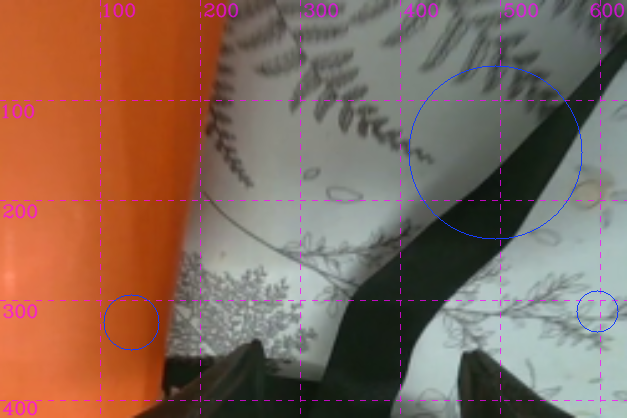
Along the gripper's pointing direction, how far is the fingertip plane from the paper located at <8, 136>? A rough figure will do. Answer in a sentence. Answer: The approach-axis offset between the TCP and the paper located at <8, 136> is 0.03 metres.
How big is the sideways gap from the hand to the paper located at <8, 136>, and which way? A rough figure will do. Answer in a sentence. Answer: Seen from the wrist camera, the paper located at <8, 136> is offset from the fingertips by 0.08 metres to the left.
